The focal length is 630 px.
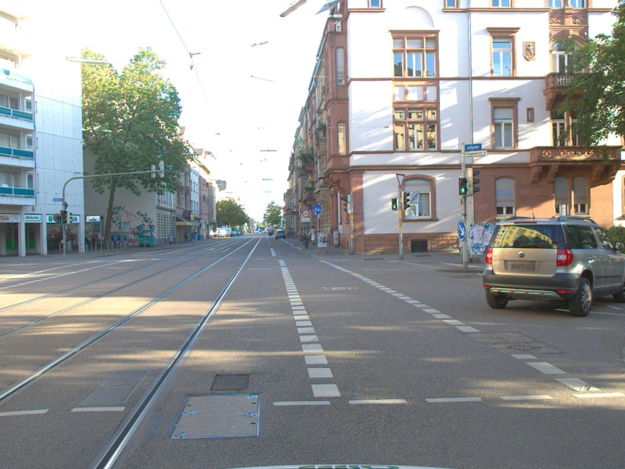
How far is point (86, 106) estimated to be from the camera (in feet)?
190

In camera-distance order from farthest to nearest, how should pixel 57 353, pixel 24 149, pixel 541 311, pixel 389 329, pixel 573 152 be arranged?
1. pixel 24 149
2. pixel 573 152
3. pixel 541 311
4. pixel 389 329
5. pixel 57 353

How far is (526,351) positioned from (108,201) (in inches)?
2673

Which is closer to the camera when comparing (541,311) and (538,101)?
(541,311)

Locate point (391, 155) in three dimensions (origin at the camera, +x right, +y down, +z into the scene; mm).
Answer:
(4612, -4360, 36699)

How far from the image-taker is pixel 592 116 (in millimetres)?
30947

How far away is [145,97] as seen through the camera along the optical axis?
64871 mm

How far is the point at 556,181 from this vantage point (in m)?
37.4

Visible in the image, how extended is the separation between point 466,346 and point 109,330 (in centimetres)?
558

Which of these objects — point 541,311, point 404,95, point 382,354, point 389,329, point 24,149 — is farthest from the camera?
point 24,149

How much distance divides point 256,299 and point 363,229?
23143 mm

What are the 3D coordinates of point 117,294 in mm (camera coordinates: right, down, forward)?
(-4957, 1459, 16072)

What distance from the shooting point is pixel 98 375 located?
6826mm

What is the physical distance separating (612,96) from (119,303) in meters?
25.2

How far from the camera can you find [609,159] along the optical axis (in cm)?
3275

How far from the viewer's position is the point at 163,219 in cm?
7669

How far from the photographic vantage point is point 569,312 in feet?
36.5

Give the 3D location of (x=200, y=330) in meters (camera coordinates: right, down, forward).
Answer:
(-1.79, 1.47, 10.09)

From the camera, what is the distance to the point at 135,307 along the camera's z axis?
43.3 feet

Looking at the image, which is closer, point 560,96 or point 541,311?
point 541,311

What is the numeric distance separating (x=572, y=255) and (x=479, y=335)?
278 cm

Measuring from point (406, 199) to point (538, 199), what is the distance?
415 inches
